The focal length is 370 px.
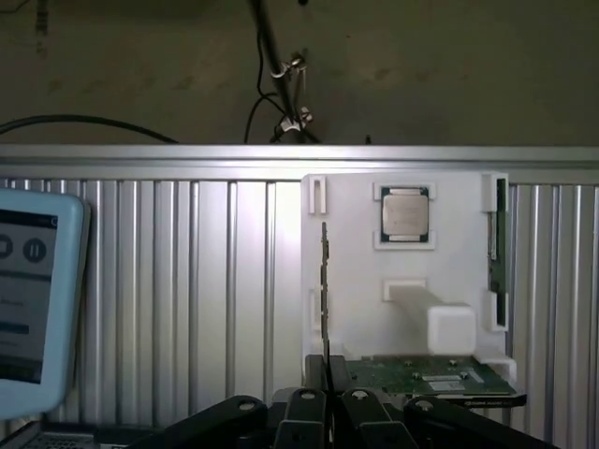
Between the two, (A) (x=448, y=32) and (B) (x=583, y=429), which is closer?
(B) (x=583, y=429)

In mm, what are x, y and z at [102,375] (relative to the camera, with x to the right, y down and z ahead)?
(-206, 154, 383)

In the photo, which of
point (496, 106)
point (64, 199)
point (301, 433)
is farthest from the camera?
point (496, 106)

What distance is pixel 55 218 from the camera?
352 millimetres

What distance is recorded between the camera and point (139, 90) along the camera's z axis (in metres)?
1.255

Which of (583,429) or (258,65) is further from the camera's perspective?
(258,65)

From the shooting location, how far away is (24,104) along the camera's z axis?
4.179 feet

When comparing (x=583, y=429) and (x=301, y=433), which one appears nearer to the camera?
(x=301, y=433)

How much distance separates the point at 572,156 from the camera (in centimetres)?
35.5

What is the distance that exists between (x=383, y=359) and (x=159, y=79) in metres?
1.243

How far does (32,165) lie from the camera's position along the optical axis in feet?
1.271

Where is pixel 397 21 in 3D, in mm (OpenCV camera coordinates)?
(329, -691, 1218)

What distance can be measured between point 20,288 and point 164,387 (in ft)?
0.565

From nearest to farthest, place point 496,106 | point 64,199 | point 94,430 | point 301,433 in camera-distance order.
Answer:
point 301,433 → point 64,199 → point 94,430 → point 496,106

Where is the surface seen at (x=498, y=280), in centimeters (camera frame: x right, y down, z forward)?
(18.4, 4.7, 33.6)

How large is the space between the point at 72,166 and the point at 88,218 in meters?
0.065

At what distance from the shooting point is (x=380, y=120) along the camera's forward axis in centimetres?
120.8

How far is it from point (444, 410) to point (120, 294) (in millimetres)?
364

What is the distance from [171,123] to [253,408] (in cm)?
128.4

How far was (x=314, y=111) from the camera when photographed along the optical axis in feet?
4.003

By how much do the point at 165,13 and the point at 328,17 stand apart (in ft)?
1.853

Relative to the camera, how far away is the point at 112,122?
470mm

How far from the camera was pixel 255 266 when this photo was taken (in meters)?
0.375
